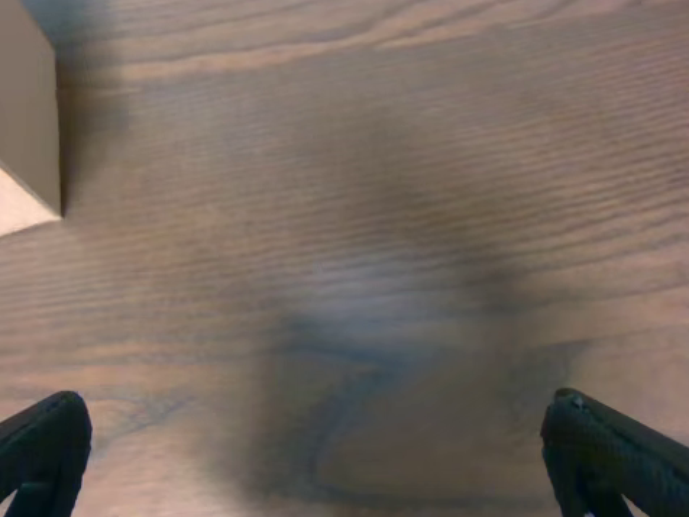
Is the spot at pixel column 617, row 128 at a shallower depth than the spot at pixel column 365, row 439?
No.

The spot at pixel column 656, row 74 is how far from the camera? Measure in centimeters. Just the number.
24.9

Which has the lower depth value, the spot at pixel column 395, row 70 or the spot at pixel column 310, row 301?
spot at pixel column 310, row 301

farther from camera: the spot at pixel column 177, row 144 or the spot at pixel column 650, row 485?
spot at pixel column 177, row 144

